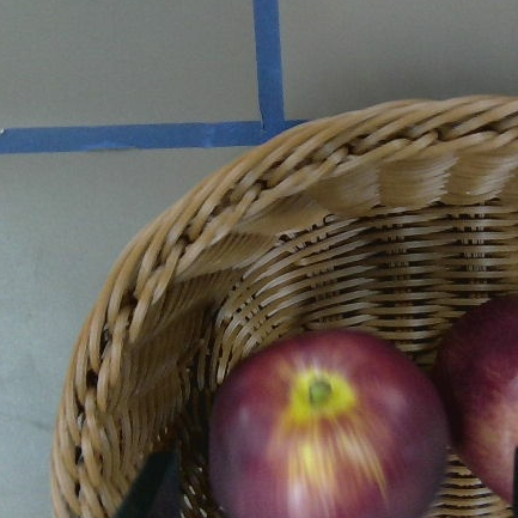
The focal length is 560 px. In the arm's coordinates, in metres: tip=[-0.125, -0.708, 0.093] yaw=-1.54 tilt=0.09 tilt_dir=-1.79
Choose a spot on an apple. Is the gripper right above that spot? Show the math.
Apple: pixel (329, 424)
Spot straight below the gripper: (340, 456)
Offset right in the picture ≈ -0.003 m
Offset up in the picture ≈ 0.009 m
Picture right, in the arm's axes = (cos(yaw), sin(yaw)) = (cos(-1.54), sin(-1.54)) = (0.031, -1.000)
Picture up, in the arm's axes = (-sin(yaw), cos(yaw)) = (1.000, 0.031)
Move = offset right × picture right + offset up × picture up = -0.003 × (0.031, -1.000) + 0.009 × (1.000, 0.031) = (0.009, 0.003) m
Target = tip + move = (-0.125, -0.708) + (0.009, 0.003) = (-0.116, -0.705) m
Length of the move = √(0.009² + 0.003²) = 0.009 m
Lined up (within 0.02 m)? 0.009 < 0.02, so yes
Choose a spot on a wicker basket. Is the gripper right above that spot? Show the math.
Wicker basket: pixel (379, 219)
Spot straight below the gripper: (340, 456)
Offset right in the picture ≈ 0.027 m
Offset up in the picture ≈ 0.065 m
Picture right, in the arm's axes = (cos(yaw), sin(yaw)) = (cos(-1.54), sin(-1.54)) = (0.031, -1.000)
Picture up, in the arm's axes = (-sin(yaw), cos(yaw)) = (1.000, 0.031)
Move = offset right × picture right + offset up × picture up = 0.027 × (0.031, -1.000) + 0.065 × (1.000, 0.031) = (0.066, -0.025) m
Target = tip + move = (-0.125, -0.708) + (0.066, -0.025) = (-0.059, -0.733) m
Length of the move = √(0.066² + (-0.025)²) = 0.071 m
Lined up (within 0.02 m)? 0.071 ≥ 0.02, so no
